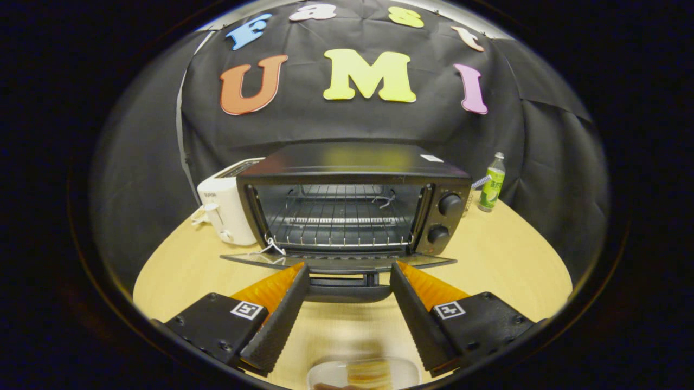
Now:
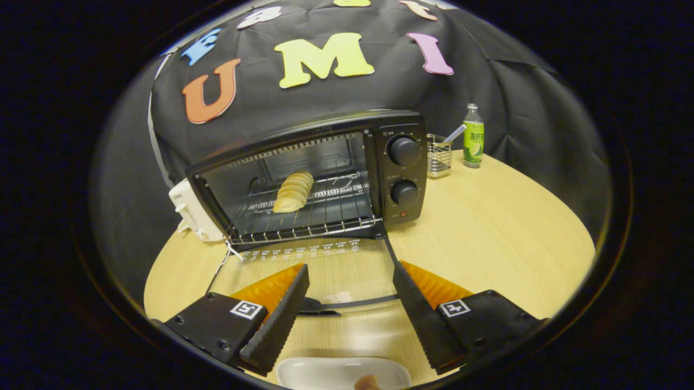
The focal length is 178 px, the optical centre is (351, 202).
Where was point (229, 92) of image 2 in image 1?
[270, 90]
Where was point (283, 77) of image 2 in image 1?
[328, 87]
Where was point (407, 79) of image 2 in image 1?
[445, 114]
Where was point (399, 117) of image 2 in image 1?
[455, 178]
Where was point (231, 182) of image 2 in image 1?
[273, 194]
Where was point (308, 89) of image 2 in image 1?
[350, 105]
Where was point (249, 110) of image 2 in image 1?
[287, 114]
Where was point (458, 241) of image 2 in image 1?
[465, 277]
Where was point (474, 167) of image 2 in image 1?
[486, 211]
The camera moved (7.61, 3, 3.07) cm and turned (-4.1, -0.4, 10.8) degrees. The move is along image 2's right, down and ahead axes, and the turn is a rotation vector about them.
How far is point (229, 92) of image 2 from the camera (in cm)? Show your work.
Match in image 1: (270, 90)
Lens distortion: too large to triangulate
Depth by eye ~ 42.0 cm
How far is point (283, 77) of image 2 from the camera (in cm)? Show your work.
Match in image 1: (328, 87)
Lens distortion: too large to triangulate
Depth by eye ~ 44.7 cm
